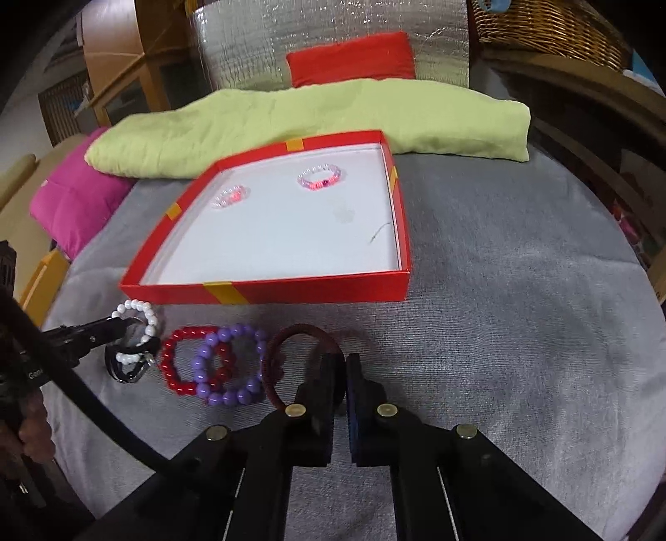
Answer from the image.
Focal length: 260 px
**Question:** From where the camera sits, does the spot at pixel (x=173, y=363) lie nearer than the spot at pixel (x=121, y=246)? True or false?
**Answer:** true

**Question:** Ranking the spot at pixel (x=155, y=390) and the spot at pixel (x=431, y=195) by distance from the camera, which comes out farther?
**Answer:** the spot at pixel (x=431, y=195)

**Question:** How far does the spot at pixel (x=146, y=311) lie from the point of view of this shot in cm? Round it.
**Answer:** 19 cm

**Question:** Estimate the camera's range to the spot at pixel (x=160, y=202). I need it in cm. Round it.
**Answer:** 36 cm

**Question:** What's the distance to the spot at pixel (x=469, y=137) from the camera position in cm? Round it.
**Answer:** 28 cm

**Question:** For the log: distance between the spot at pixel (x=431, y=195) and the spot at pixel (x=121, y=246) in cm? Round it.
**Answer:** 45 cm

